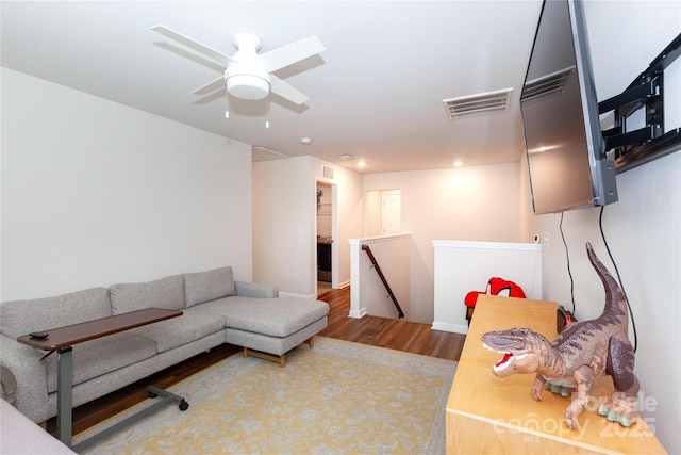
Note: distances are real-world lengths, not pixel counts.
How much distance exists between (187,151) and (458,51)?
3040mm

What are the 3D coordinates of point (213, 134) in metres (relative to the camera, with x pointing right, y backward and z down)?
(-1.63, -3.86, -1.19)

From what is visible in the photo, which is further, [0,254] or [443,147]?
[443,147]

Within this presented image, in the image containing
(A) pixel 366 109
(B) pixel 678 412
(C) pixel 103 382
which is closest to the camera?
(B) pixel 678 412

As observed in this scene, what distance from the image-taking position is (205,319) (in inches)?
109

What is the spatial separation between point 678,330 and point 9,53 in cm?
368

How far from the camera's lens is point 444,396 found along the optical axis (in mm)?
2271

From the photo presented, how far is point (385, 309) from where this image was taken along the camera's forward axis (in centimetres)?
511

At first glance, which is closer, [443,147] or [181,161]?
[181,161]

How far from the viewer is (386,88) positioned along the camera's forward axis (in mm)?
2549

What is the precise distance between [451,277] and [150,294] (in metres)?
3.26

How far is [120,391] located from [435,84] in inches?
138

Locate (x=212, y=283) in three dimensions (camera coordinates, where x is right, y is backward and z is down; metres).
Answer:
(-1.47, -3.44, 0.64)

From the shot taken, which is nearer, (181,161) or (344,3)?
(344,3)

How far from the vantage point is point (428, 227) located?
6.34m

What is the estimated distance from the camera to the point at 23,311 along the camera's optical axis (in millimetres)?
2088

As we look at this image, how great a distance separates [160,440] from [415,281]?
5.35 m

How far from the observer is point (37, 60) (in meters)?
2.14

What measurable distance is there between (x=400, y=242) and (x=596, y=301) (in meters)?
4.61

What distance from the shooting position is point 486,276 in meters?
3.49

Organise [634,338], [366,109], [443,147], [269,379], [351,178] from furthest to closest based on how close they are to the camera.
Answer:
1. [351,178]
2. [443,147]
3. [366,109]
4. [269,379]
5. [634,338]

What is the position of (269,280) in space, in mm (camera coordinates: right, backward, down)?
(-1289, -5484, 969)

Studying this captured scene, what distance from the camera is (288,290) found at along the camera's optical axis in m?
5.30
